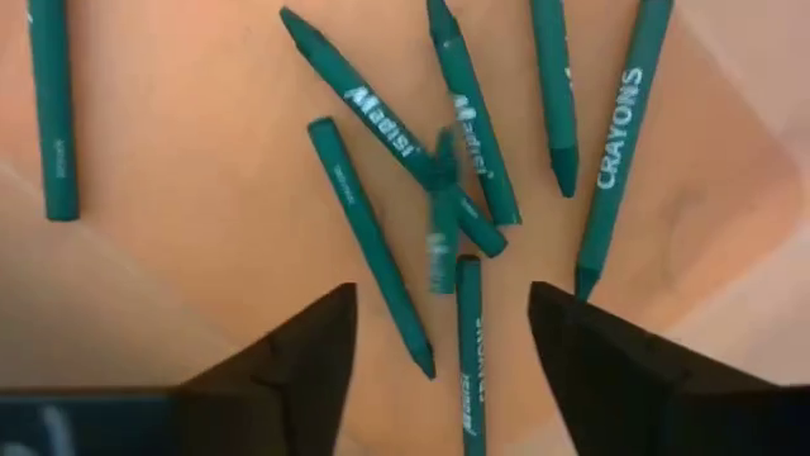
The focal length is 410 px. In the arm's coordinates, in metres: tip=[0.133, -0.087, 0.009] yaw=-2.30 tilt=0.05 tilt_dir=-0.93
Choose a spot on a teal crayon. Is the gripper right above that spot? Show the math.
Teal crayon: at (63, 214)
Going straight down, the gripper lands at: (442, 288)
Offset right in the image ≈ -0.112 m
Offset up in the image ≈ 0.020 m
Image right, in the arm's axes = (cos(yaw), sin(yaw)) = (cos(-2.30), sin(-2.30)) = (-0.666, -0.746)
Image up, in the arm's axes = (-sin(yaw), cos(yaw)) = (0.746, -0.666)
Move = offset right × image right + offset up × image up = -0.112 × (-0.666, -0.746) + 0.020 × (0.746, -0.666) = (0.090, 0.070) m
Target = tip + move = (0.133, -0.087) + (0.090, 0.070) = (0.223, -0.017) m
Length of the move = √(0.090² + 0.070²) = 0.114 m
Lined up (within 0.02 m)? 0.114 ≥ 0.02, so no
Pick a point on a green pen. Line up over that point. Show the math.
Green pen: at (324, 134)
Going straight down, the gripper lands at: (442, 288)
Offset right in the image ≈ -0.032 m
Offset up in the image ≈ 0.044 m
Image right, in the arm's axes = (cos(yaw), sin(yaw)) = (cos(-2.30), sin(-2.30)) = (-0.666, -0.746)
Image up, in the arm's axes = (-sin(yaw), cos(yaw)) = (0.746, -0.666)
Move = offset right × image right + offset up × image up = -0.032 × (-0.666, -0.746) + 0.044 × (0.746, -0.666) = (0.054, -0.005) m
Target = tip + move = (0.133, -0.087) + (0.054, -0.005) = (0.187, -0.092) m
Length of the move = √(0.054² + (-0.005)²) = 0.054 m
Lined up already (within 0.02 m)? 0.054 ≥ 0.02, so no
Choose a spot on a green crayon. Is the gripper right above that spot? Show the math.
Green crayon: at (446, 32)
Going straight down, the gripper lands at: (442, 288)
Offset right in the image ≈ 0.000 m
Offset up in the image ≈ 0.068 m
Image right, in the arm's axes = (cos(yaw), sin(yaw)) = (cos(-2.30), sin(-2.30)) = (-0.666, -0.746)
Image up, in the arm's axes = (-sin(yaw), cos(yaw)) = (0.746, -0.666)
Move = offset right × image right + offset up × image up = 0.000 × (-0.666, -0.746) + 0.068 × (0.746, -0.666) = (0.051, -0.045) m
Target = tip + move = (0.133, -0.087) + (0.051, -0.045) = (0.184, -0.132) m
Length of the move = √(0.051² + (-0.045)²) = 0.068 m
Lined up (within 0.02 m)? 0.068 ≥ 0.02, so no
